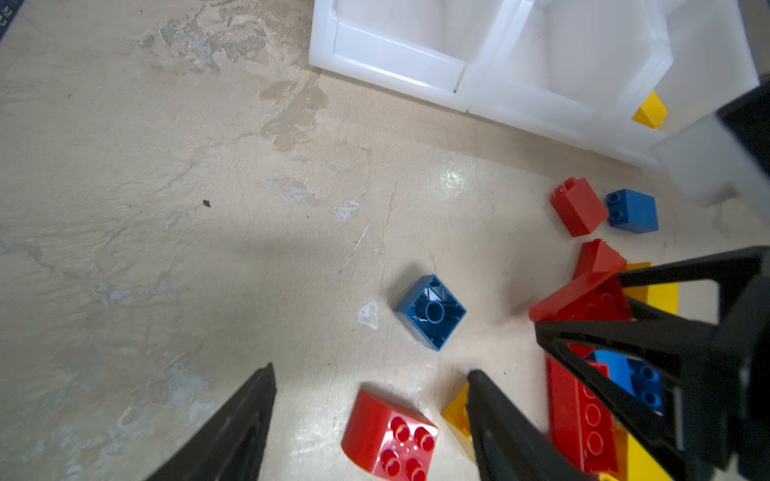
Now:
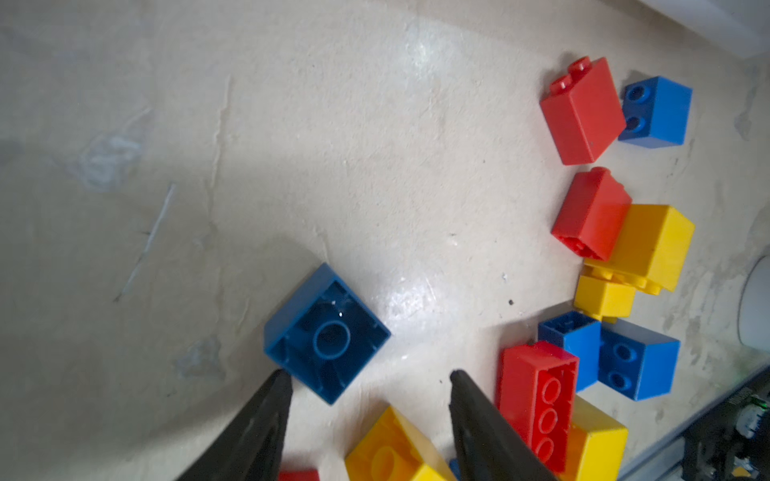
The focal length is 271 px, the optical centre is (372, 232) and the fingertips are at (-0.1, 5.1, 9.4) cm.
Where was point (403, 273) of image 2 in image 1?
[475, 288]
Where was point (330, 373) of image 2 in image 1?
[434, 333]
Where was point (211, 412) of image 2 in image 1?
[370, 347]
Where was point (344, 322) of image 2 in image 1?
[441, 303]
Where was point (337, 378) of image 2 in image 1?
[438, 335]
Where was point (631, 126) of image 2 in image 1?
[615, 216]
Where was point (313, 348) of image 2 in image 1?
[425, 315]
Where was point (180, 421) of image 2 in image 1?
[355, 348]
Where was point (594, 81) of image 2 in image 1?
[580, 188]
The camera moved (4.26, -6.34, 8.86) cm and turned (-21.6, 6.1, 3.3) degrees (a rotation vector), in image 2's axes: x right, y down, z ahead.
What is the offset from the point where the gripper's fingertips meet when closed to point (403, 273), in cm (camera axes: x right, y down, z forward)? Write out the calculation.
Same point in image 1: (475, 288)
Lens distortion: small
Without the rotation = (475, 288) rotated by (21.6, -6.1, -3.3) degrees = (443, 179)
Parallax in y = 179 - 273 = -94 px
Pixels from centre = 179 - 232 = -53 px
Depth = (focal length * move down - pixels from centre * move ahead) / parallax = (271 * (-6.34) - (-53) * 8.86) / (-94) = (-1718.14 - (-469.58)) / (-94) = -1248.56 / (-94) = 13.3 cm
Right of the camera = (x - centre x) * depth / focal length = (403 - 372) * 13.3 / 271 = 1.5 cm
Down from the camera = (y - centre y) * depth / focal length = (273 - 232) * 13.3 / 271 = 2.0 cm
From the fingertips = (right, down, depth) - fingertips = (1.5, 2.0, 13.3) - (-0.1, 5.1, 9.4) = (1.6, -3.1, 3.9) cm
Between the fingers? no
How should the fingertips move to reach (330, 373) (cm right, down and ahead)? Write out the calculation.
Same point in image 1: (434, 333)
Lens distortion: small
Without the rotation = (434, 333) rotated by (21.6, -6.1, -3.3) degrees = (404, 223)
Parallax in y = 223 - 373 = -150 px
Pixels from centre = 223 - 232 = -9 px
Depth = (focal length * move down - pixels from centre * move ahead) / parallax = (271 * (-6.34) - (-9) * 8.86) / (-150) = (-1718.14 - (-79.74)) / (-150) = -1638.4 / (-150) = 10.9 cm
Right of the camera ≈ -1.7 cm
Down from the camera ≈ 5.3 cm
From the fingertips = (right, down, depth) - fingertips = (-1.7, 5.3, 10.9) - (-0.1, 5.1, 9.4) = (-1.6, 0.2, 1.5) cm
Between the fingers? maybe
